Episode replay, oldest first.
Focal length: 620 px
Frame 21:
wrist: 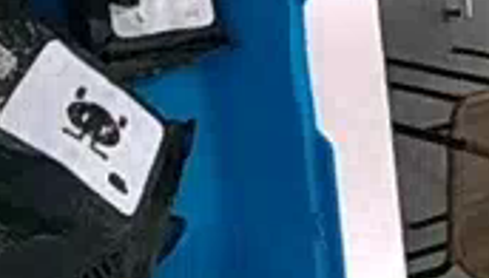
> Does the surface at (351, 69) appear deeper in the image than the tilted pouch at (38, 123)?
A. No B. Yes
B.
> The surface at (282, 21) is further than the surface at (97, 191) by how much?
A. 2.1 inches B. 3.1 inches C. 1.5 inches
B.
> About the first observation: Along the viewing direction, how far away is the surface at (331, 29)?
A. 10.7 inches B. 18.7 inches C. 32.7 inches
B.
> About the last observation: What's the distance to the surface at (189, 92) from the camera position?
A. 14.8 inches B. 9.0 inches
A.
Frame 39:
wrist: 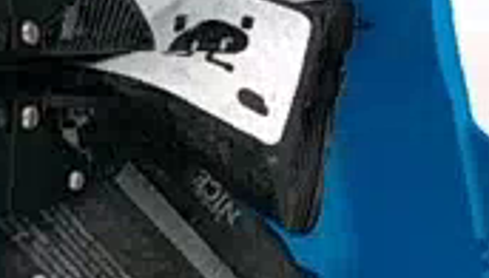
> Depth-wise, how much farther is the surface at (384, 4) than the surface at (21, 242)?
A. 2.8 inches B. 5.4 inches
A.
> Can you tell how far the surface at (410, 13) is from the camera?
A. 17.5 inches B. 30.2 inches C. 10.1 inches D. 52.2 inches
C.
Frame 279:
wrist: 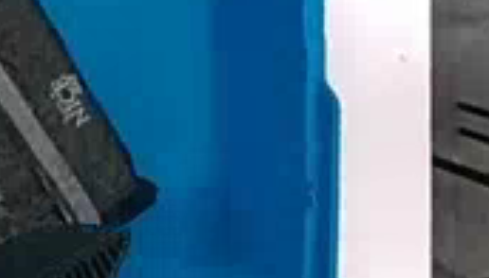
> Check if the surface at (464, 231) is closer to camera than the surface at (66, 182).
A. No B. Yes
A.
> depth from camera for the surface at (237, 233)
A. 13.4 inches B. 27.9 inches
A.
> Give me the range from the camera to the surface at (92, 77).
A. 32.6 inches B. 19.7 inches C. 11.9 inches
C.
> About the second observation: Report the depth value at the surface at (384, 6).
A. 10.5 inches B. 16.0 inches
A.
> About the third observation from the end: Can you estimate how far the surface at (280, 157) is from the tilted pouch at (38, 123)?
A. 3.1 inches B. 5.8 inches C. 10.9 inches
B.
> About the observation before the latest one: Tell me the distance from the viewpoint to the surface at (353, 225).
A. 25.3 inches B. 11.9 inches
B.
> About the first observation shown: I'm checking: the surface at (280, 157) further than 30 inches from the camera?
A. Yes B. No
B.
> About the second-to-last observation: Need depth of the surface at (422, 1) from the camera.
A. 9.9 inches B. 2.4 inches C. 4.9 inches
A.
